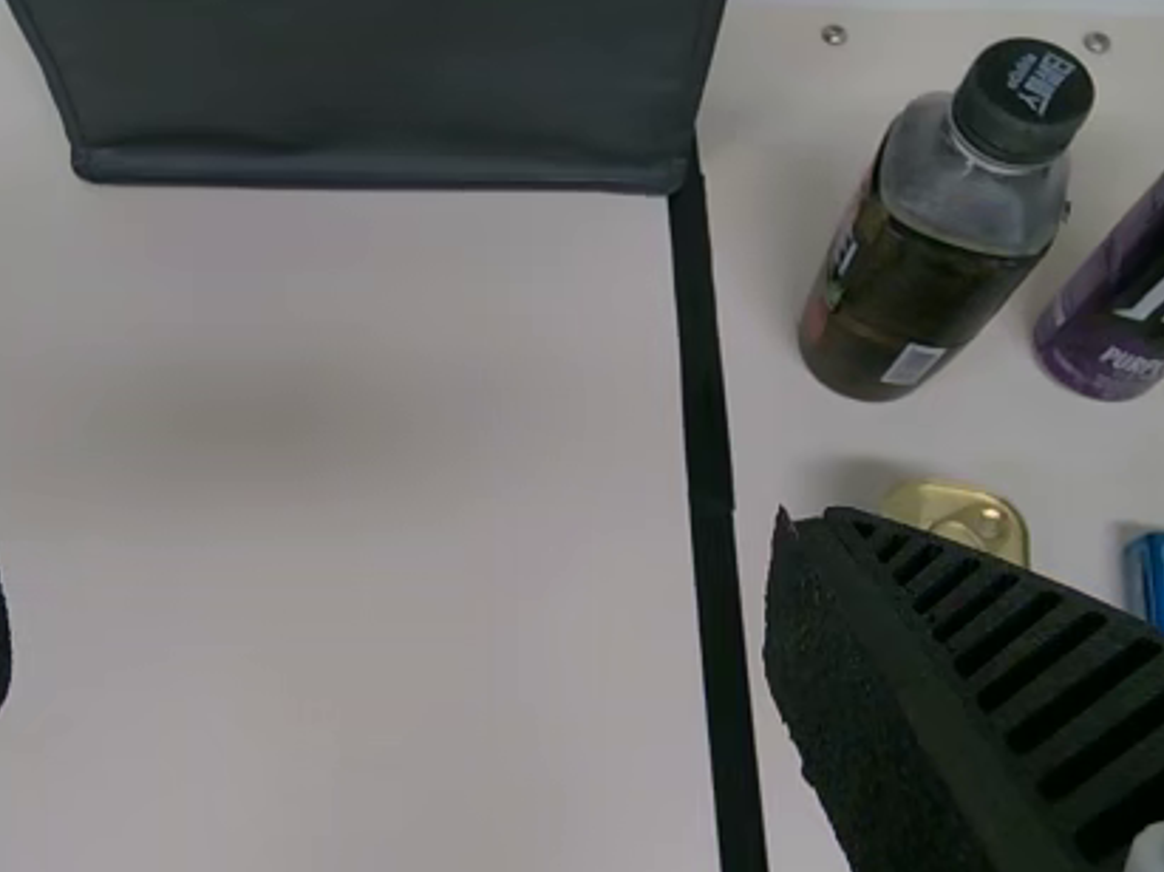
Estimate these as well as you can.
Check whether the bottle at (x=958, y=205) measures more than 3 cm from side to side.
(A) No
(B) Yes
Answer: (B)
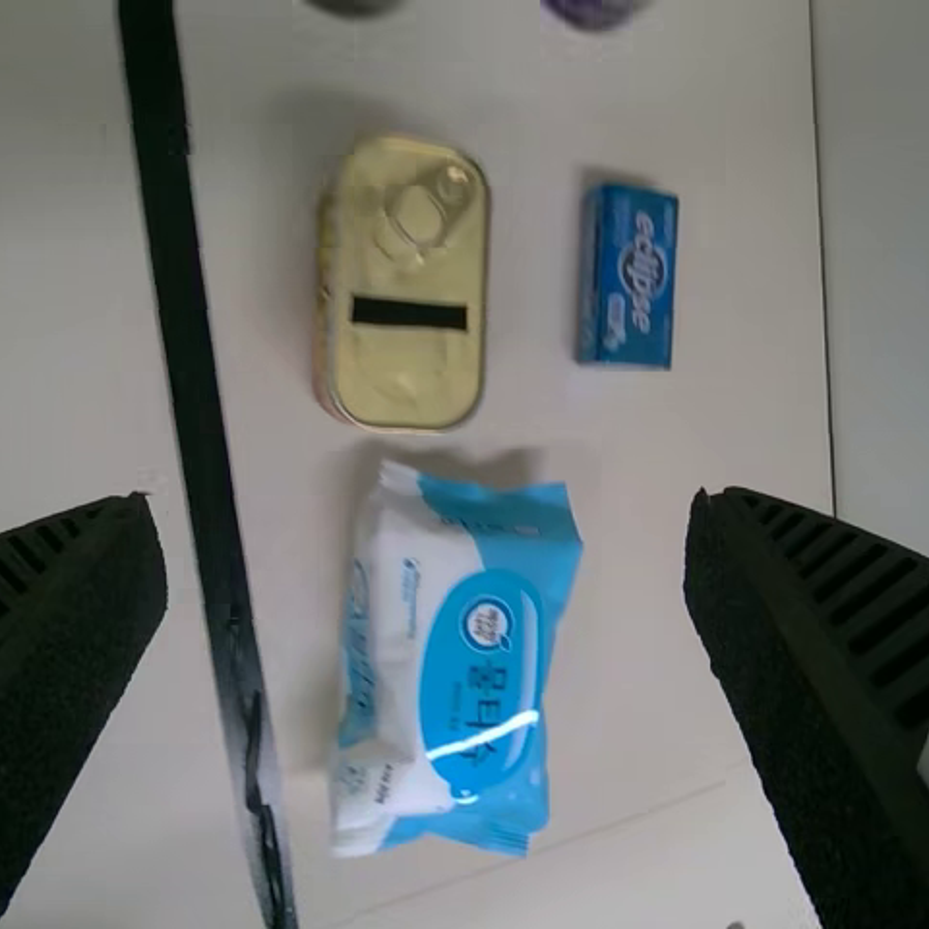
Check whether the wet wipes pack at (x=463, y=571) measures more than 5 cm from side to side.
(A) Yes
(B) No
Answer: (A)
